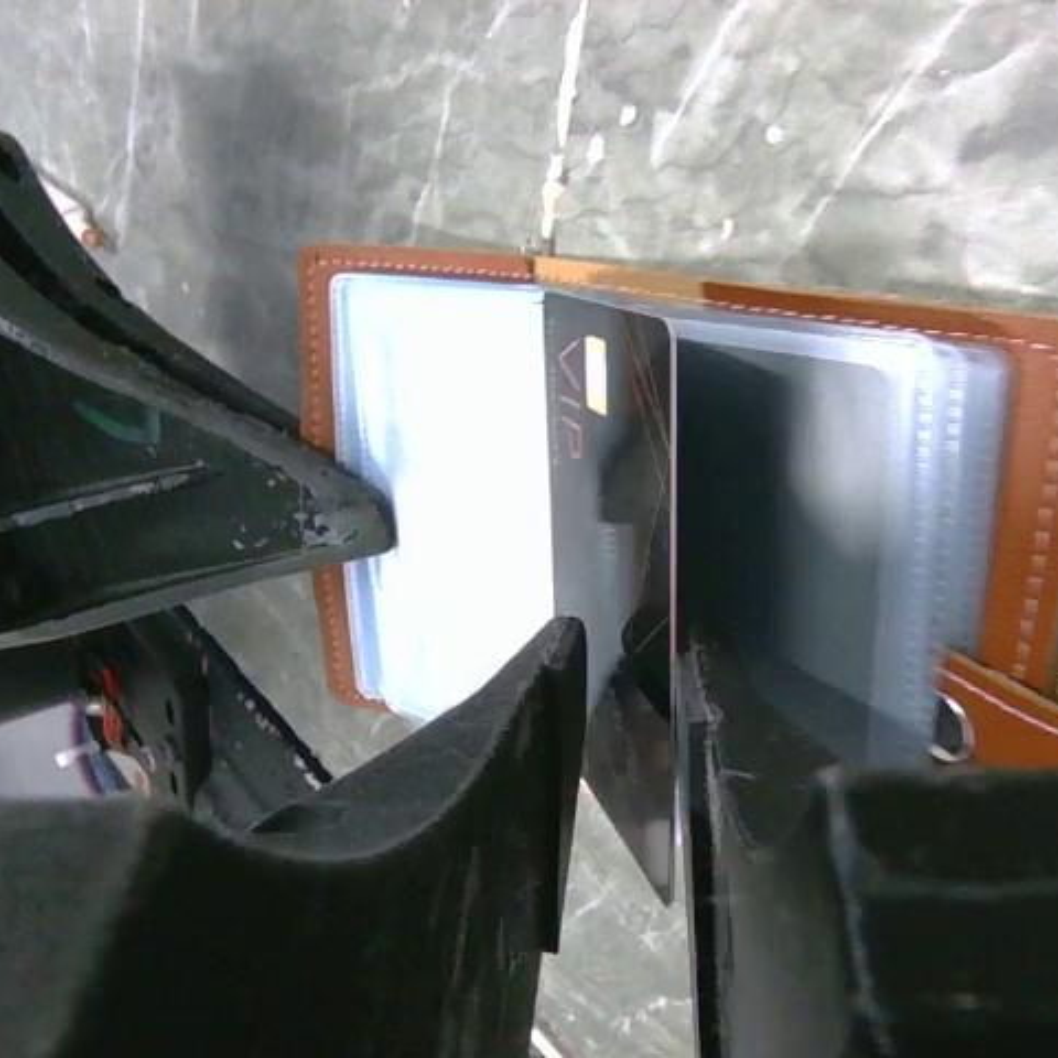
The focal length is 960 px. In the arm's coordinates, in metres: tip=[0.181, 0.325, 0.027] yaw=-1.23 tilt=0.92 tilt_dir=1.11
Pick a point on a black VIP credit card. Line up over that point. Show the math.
Black VIP credit card: at (616, 474)
Where the gripper would land: (630, 644)
Gap right in the picture ≈ 0.001 m
Gap up in the picture ≈ 0.027 m
Picture right, in the arm's axes = (cos(yaw), sin(yaw)) = (cos(-1.23), sin(-1.23)) = (0.334, -0.942)
Picture up, in the arm's axes = (-sin(yaw), cos(yaw)) = (0.942, 0.334)
Move = gap right × picture right + gap up × picture up = 0.001 × (0.334, -0.942) + 0.027 × (0.942, 0.334) = (0.026, 0.008) m
Goal = tip + move = (0.181, 0.325) + (0.026, 0.008) = (0.207, 0.333) m
Distance to move = √(0.026² + 0.008²) = 0.027 m
Lined up to begin with (within 0.02 m)? 0.027 ≥ 0.02, so no
